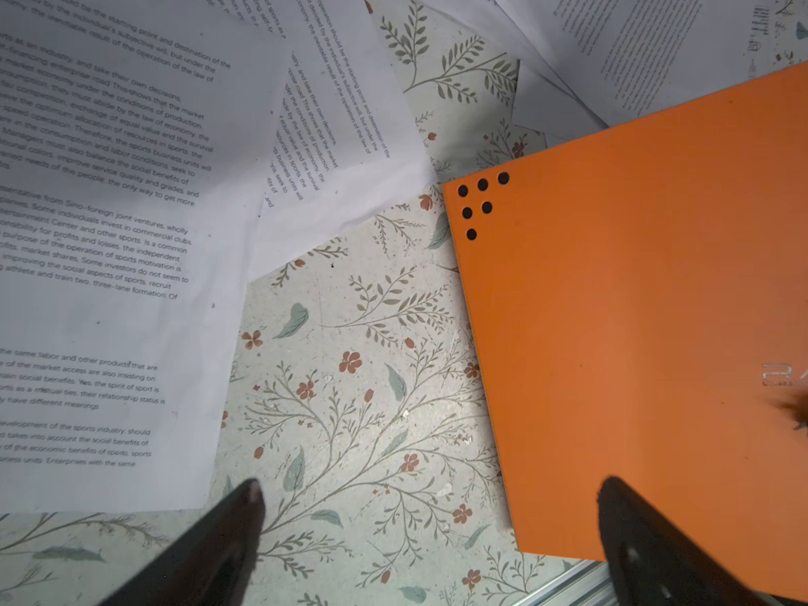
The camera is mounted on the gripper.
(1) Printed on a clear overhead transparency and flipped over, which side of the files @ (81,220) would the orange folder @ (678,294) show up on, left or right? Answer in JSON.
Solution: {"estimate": "left"}
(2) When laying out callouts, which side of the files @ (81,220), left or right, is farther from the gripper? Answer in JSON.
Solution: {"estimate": "left"}
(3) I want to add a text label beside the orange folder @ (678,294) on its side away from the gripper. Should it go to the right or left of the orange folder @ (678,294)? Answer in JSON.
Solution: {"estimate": "right"}
